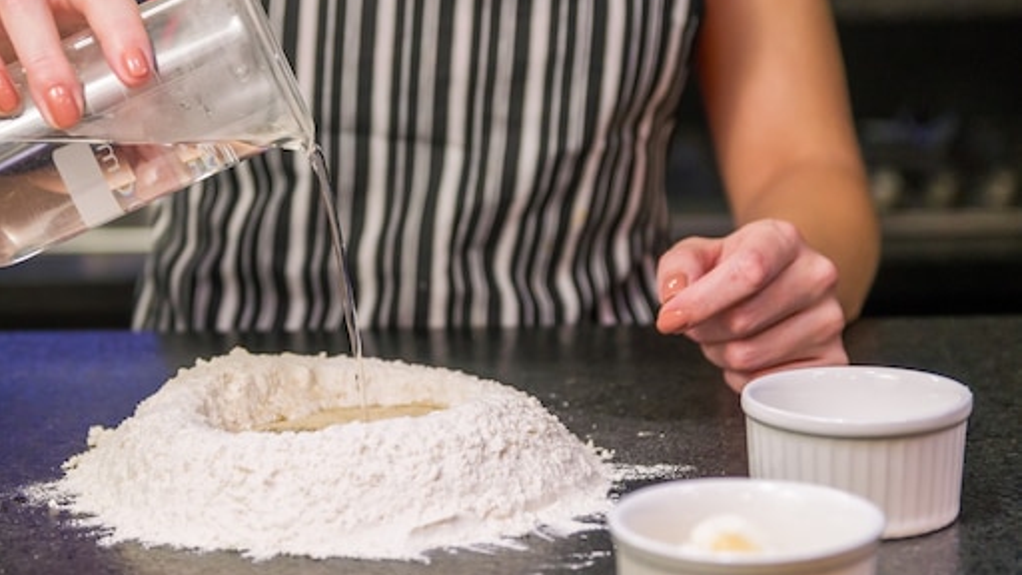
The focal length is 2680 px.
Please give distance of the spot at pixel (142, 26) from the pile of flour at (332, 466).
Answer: Estimated: 20.0 cm.
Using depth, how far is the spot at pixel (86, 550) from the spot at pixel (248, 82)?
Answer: Best guess: 20.7 cm.
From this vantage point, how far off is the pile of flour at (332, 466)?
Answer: Its depth is about 107.0 cm.
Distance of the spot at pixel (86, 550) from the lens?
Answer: That's 106.0 cm.
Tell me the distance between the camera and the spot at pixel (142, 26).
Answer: I'd say 110.7 cm.
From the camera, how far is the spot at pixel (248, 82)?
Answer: Maybe 111.6 cm.
